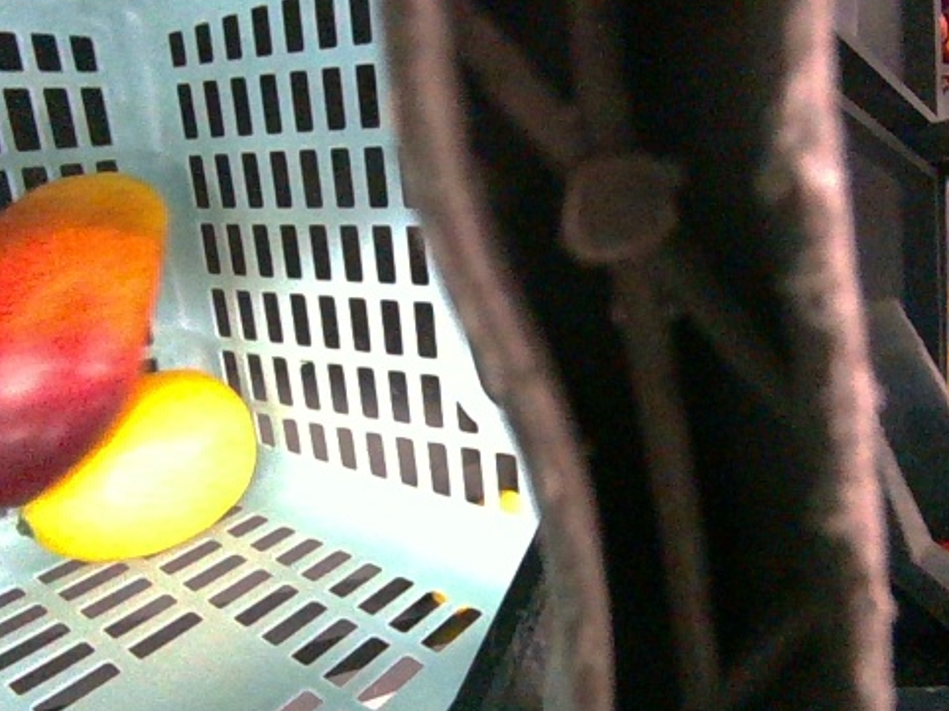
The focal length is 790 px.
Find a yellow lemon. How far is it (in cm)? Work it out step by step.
Location: (146, 467)
Edges: (79, 559), (235, 392)
Size in the image = √((235 − 79)² + (559 − 392)²) = 229 px
True size ≈ 8.2 cm
Distance from the camera = focal length × true size ÷ size in the image = 790 × 8.2 ÷ 229 = 28.3 cm
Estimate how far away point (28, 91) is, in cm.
27.7
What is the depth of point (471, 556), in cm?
29.7
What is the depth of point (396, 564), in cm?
29.9
